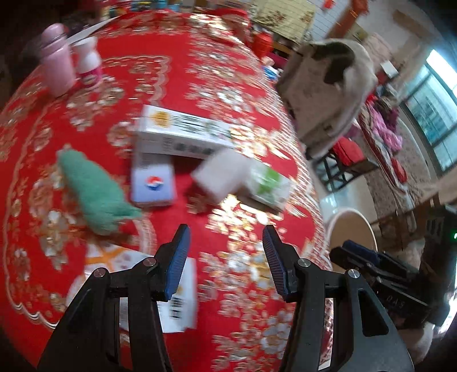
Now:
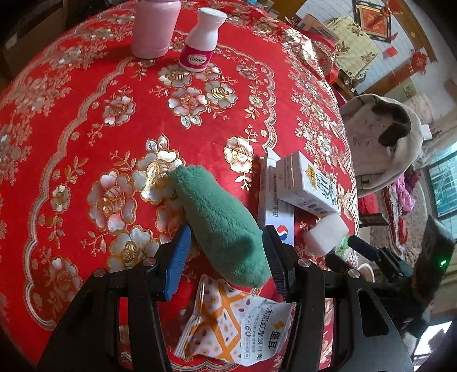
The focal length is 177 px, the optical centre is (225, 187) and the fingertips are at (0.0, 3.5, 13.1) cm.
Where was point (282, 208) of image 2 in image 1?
[155, 160]
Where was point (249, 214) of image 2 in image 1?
[102, 172]
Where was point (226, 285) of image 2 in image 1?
[104, 241]
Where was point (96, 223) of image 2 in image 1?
[33, 215]
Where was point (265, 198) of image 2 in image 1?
[136, 158]
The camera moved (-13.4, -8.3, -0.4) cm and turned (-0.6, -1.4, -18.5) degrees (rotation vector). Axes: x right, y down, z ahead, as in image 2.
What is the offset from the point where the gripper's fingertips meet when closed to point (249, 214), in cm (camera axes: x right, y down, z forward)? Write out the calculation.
In image 1: (102, 172)
Lens distortion: too large to triangulate
Estimated depth: about 14.7 cm
Right of the camera = (x - centre x) * depth / focal length = (249 - 225) * 14.7 / 177 = 2.0 cm
Down from the camera = (y - centre y) * depth / focal length = (214 - 187) * 14.7 / 177 = 2.2 cm
From the fingertips = (right, down, depth) - fingertips = (2.0, 2.2, 14.7) - (0.0, 3.5, 13.1) = (2.0, -1.3, 1.6) cm
Would closing now pinch that exact spot? no
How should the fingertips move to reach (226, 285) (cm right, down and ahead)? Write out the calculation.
In image 1: (104, 241)
Lens distortion: too large to triangulate
Estimated depth: about 15.5 cm
Right of the camera: about 0.1 cm
Down from the camera: about 9.6 cm
From the fingertips = (right, down, depth) - fingertips = (0.1, 9.6, 15.5) - (0.0, 3.5, 13.1) = (0.1, 6.1, 2.4) cm
Would closing now pinch that exact spot? no
